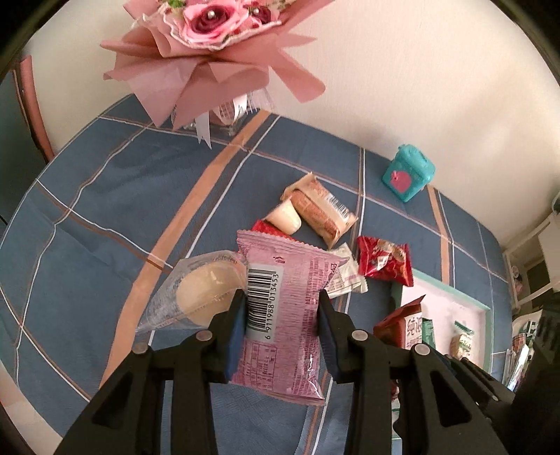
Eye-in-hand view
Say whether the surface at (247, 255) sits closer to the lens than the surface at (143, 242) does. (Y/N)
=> Y.
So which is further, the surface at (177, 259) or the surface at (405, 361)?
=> The surface at (177, 259).
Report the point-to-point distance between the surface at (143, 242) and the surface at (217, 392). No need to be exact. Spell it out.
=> Nineteen centimetres.
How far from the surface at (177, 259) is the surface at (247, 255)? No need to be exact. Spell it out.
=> Fifteen centimetres.
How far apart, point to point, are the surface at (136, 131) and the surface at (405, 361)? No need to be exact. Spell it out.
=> Forty-nine centimetres.
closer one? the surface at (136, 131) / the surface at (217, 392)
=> The surface at (217, 392).
